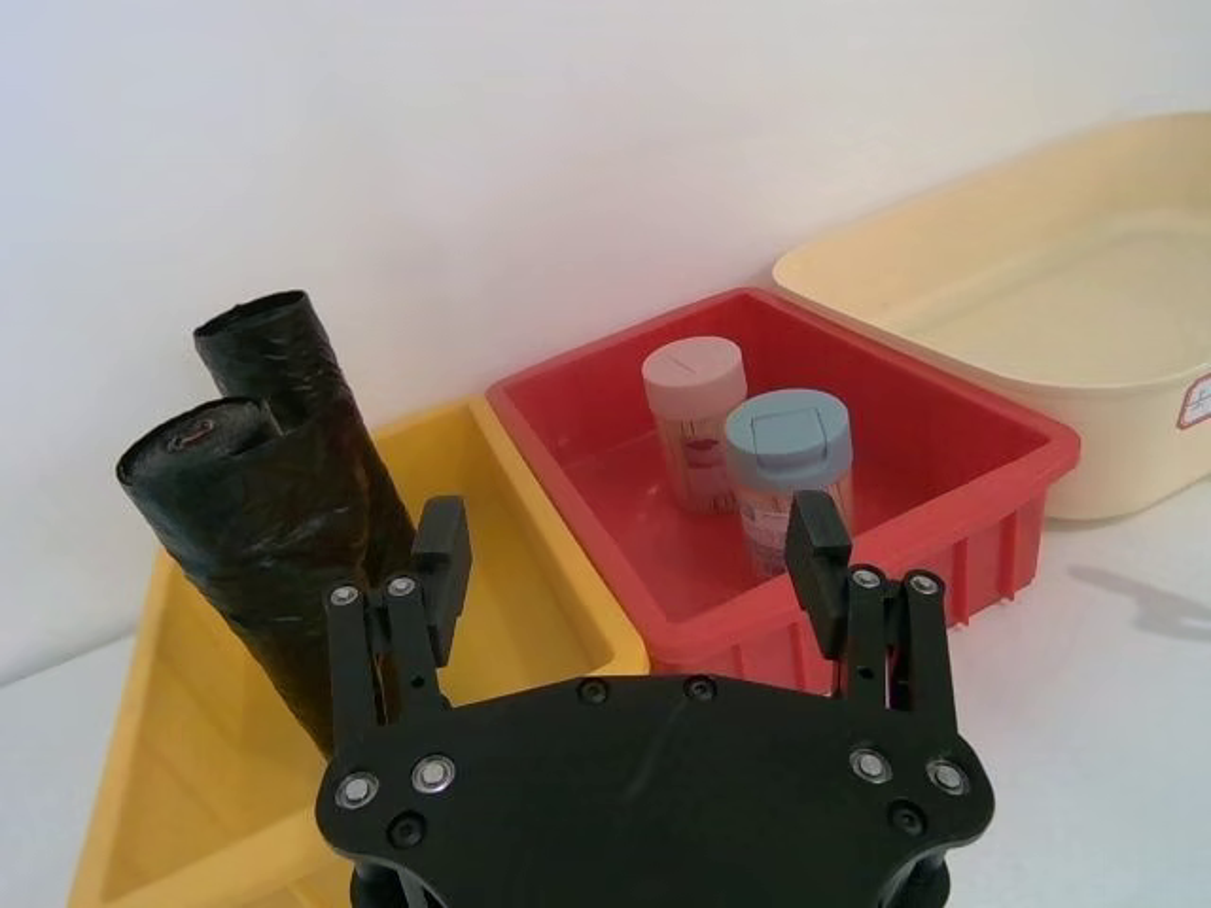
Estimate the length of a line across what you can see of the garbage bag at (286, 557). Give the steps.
Physical size ≈ 5.9 cm
Edge pixels: (218, 609), (369, 495)
Apparent size = √((369 − 218)² + (609 − 495)²) = 189 px
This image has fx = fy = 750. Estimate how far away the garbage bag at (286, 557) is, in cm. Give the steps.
Distance = focal length × physical size ÷ apparent size = 750 × 5.9 ÷ 189 = 23.4 cm
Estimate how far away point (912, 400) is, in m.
0.356
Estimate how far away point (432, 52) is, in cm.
36.4
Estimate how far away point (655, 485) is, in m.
0.439
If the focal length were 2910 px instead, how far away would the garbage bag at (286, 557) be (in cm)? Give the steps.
Distance = focal length × physical size ÷ apparent size = 2910 × 5.9 ÷ 189 = 90.8 cm
